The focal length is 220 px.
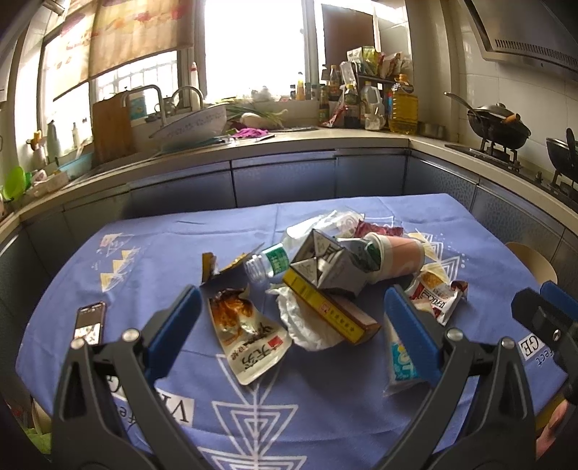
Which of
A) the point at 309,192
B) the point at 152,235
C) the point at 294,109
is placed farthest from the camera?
the point at 294,109

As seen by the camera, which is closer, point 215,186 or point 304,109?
point 215,186

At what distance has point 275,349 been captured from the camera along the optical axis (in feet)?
0.73

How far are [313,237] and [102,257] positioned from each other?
51.7 cm

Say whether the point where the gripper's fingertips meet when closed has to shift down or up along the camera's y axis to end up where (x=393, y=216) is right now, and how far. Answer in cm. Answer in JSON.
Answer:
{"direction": "up", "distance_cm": 6.3}

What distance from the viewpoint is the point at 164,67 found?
993mm

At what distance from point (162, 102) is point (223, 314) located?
3.472 feet

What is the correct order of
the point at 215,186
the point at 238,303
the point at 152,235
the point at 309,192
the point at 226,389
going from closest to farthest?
the point at 226,389, the point at 238,303, the point at 152,235, the point at 215,186, the point at 309,192

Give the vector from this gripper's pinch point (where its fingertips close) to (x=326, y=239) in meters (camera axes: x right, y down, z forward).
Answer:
(0.033, -0.026, 0.082)

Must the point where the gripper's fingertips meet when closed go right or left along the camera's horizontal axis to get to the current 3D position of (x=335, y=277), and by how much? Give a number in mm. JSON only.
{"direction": "right", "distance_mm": 41}

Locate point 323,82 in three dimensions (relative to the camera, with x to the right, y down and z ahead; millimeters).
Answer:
(196, -931, 1183)

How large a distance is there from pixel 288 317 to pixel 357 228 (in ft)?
0.61

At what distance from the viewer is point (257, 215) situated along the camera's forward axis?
51.3 cm

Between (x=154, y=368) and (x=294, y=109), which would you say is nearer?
(x=154, y=368)

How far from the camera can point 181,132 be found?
0.67 m

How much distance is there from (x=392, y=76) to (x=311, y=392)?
4.911 feet

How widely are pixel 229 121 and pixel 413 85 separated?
108.1 centimetres

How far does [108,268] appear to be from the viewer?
35.8 centimetres

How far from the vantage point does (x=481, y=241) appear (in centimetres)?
35.1

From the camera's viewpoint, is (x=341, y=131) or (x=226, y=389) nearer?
(x=226, y=389)

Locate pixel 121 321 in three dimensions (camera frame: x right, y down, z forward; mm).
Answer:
(-266, 142, 250)

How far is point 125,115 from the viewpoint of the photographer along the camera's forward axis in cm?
82.8

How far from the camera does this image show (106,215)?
63.1 cm

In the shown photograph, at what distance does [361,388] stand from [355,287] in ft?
0.41

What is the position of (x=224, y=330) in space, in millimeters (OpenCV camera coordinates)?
(-85, 125, 248)

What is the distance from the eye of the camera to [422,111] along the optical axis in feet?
3.44

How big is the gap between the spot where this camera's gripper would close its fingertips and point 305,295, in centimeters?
12.5
